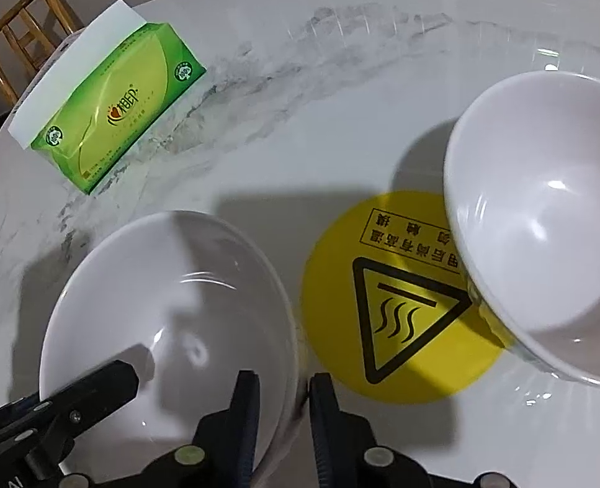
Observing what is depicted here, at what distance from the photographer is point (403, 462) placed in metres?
0.07

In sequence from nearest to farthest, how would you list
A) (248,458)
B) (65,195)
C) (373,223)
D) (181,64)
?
(248,458) < (373,223) < (181,64) < (65,195)

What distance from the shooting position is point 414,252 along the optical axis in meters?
0.17

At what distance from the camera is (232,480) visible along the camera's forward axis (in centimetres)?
6.7

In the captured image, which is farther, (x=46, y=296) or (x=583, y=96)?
(x=46, y=296)

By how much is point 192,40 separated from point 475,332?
333mm

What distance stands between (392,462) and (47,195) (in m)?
0.34

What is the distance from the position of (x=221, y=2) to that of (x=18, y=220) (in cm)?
29.7

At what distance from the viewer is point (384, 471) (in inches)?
2.65

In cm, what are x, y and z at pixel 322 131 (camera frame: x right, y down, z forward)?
(1.3, -6.5, 21.4)

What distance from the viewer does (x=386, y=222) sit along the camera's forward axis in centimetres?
17.8

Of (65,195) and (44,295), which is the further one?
(65,195)

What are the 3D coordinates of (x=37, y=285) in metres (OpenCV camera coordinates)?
(-0.204, 0.028, 0.245)

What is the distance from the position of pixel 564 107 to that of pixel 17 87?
1.94m

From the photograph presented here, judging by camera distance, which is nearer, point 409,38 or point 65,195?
point 409,38

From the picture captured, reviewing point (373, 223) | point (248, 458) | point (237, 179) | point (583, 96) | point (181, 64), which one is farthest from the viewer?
point (181, 64)

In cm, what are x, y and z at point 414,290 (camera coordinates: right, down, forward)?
(5.0, 1.9, 16.0)

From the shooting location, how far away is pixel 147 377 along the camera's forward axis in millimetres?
161

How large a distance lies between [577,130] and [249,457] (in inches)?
6.56

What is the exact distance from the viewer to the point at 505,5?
222mm

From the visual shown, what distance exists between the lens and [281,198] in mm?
202

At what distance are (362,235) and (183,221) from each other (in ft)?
0.27

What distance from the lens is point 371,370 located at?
5.96 inches
